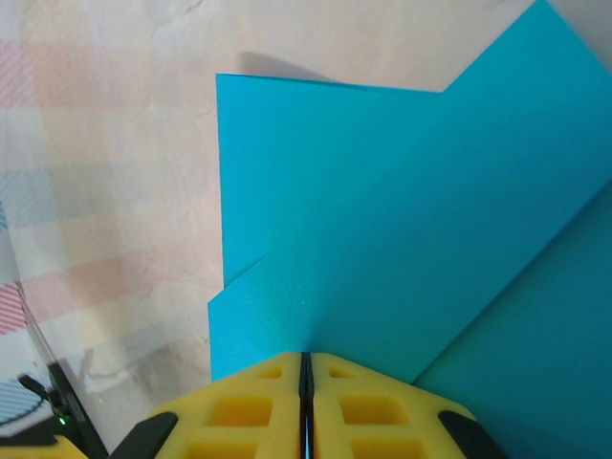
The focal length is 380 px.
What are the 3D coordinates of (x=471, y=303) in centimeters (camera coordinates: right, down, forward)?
(2.8, 1.2, 6.2)

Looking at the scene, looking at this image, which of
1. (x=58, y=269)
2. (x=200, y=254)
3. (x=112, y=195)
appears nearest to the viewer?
(x=200, y=254)

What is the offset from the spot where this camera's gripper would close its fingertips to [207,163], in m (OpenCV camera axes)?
(-0.029, -0.055, 0.017)

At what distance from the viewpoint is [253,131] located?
0.088 metres

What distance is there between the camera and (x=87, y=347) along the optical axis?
30.0 cm

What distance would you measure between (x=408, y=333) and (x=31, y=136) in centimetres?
31.5

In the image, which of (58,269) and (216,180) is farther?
(58,269)

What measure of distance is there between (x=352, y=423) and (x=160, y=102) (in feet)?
0.360

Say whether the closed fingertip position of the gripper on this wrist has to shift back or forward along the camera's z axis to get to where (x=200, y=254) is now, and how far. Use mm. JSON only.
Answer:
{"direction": "forward", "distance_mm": 33}

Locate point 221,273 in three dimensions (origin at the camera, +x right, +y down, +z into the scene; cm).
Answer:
(-2.5, 1.4, 11.9)

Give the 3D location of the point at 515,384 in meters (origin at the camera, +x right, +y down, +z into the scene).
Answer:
(0.035, 0.025, 0.060)

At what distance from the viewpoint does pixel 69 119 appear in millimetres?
199

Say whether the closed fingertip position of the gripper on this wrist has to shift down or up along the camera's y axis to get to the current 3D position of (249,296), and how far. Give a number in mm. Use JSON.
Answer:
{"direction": "up", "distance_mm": 17}

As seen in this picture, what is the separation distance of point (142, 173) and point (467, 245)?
12.6 centimetres

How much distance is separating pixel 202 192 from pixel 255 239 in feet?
0.103

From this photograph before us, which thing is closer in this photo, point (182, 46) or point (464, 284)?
point (464, 284)

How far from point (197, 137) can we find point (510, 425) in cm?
10.2

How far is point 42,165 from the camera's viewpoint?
0.269 meters

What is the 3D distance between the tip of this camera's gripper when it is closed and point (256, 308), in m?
0.021

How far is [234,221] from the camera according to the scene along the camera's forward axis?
10.0 centimetres

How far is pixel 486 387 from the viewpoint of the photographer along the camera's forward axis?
6.4 centimetres

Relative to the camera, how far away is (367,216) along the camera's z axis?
0.072 metres

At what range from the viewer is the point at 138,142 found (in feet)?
0.465

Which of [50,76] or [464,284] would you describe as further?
[50,76]

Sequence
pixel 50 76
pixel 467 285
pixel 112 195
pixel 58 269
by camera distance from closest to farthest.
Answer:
pixel 467 285 → pixel 112 195 → pixel 50 76 → pixel 58 269

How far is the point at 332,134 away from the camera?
0.074 meters
